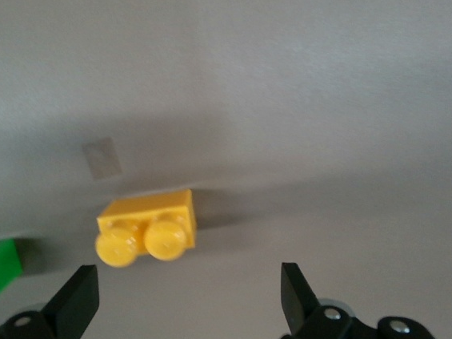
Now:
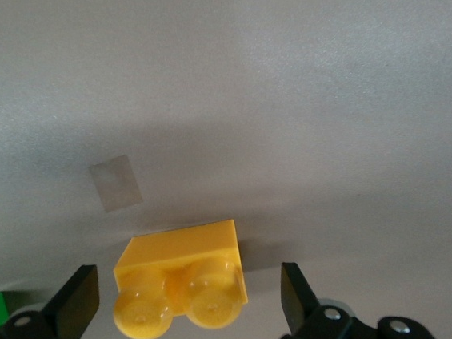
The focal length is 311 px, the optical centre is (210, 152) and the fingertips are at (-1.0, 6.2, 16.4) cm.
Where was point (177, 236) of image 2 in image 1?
[146, 198]
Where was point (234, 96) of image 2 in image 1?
[193, 96]
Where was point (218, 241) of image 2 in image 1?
[175, 203]
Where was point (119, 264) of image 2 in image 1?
[102, 214]
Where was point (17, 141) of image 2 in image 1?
[27, 123]
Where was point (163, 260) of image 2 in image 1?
[134, 214]
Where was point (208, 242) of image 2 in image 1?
[168, 203]
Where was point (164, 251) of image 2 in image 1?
[135, 208]
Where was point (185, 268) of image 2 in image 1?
[149, 219]
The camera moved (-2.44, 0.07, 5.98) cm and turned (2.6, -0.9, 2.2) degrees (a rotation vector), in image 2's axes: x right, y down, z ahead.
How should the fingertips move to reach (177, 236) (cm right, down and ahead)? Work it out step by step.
Match in image 1: (146, 198)
Lens distortion: small
With the camera's turn undone = (146, 198) rotated by (-2.6, 0.9, -2.2) degrees = (153, 215)
Parallax in x = 153 - 177 = -24 px
Pixels from centre = 153 - 210 = -57 px
Depth = (focal length * move right - pixels from centre * move ahead) / parallax = (311 * (-2.44) - (-57) * 5.98) / (-24) = (-758.84 - (-340.86)) / (-24) = -417.98 / (-24) = 17.4 cm
Right of the camera = (x - centre x) * depth / focal length = (177 - 210) * 17.4 / 311 = -1.8 cm
Down from the camera = (y - centre y) * depth / focal length = (236 - 152) * 17.4 / 311 = 4.7 cm
From the fingertips = (right, down, depth) - fingertips = (-1.8, 4.7, 17.4) - (-1.0, 6.2, 16.4) = (-0.8, -1.5, 1.0) cm
Between the fingers? maybe
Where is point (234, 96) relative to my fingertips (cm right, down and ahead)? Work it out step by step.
Match in image 1: (193, 96)
Lens distortion: small
With the camera's turn undone = (193, 96) rotated by (-2.6, 0.9, -2.2) degrees = (196, 111)
Parallax in x = 196 - 234 = -38 px
Pixels from centre = 196 - 210 = -14 px
Depth = (focal length * move right - pixels from centre * move ahead) / parallax = (311 * (-2.44) - (-14) * 5.98) / (-38) = (-758.84 - (-83.72)) / (-38) = -675.12 / (-38) = 17.8 cm
Right of the camera = (x - centre x) * depth / focal length = (234 - 210) * 17.8 / 311 = 1.4 cm
Down from the camera = (y - centre y) * depth / focal length = (96 - 152) * 17.8 / 311 = -3.2 cm
From the fingertips = (right, down, depth) - fingertips = (1.4, -3.2, 17.8) - (-1.0, 6.2, 16.4) = (2.4, -9.4, 1.4) cm
Between the fingers? no
